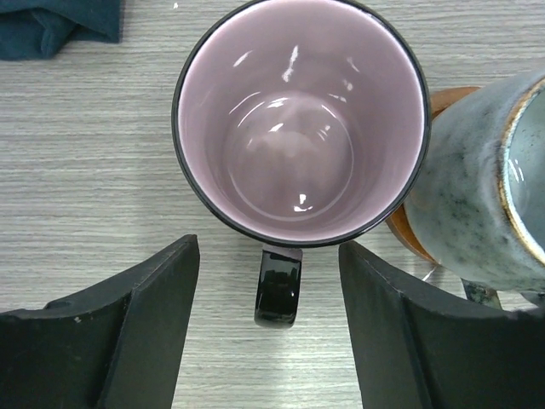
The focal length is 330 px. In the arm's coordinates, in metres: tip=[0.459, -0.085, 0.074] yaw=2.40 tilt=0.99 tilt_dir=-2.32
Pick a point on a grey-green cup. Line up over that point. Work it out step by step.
Grey-green cup: pixel (485, 196)
Going straight down, the gripper lands at: (267, 244)
Gap right in the image ≈ 0.074 m
Gap up in the image ≈ 0.017 m
Image right, in the arm's axes = (cos(yaw), sin(yaw)) = (cos(2.40), sin(2.40)) = (-0.737, 0.675)
Image up, in the arm's axes = (-sin(yaw), cos(yaw)) = (-0.675, -0.737)
Move = gap right × image right + gap up × image up = 0.074 × (-0.737, 0.675) + 0.017 × (-0.675, -0.737) = (-0.066, 0.037) m
New position = tip + move = (0.459, -0.085) + (-0.066, 0.037) = (0.393, -0.048) m
Length of the move = √((-0.066)² + 0.037²) = 0.076 m
Lined up before the move (within 0.02 m)? 0.076 ≥ 0.02, so no
